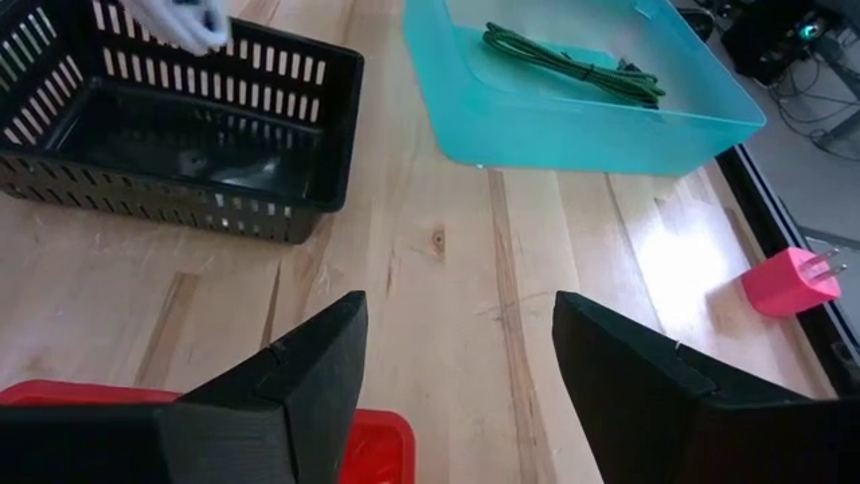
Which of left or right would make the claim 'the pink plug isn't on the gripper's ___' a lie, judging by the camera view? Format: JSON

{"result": "right"}

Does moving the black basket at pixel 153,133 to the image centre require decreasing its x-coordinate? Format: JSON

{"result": "no"}

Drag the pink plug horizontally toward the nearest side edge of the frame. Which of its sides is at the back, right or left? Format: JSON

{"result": "left"}

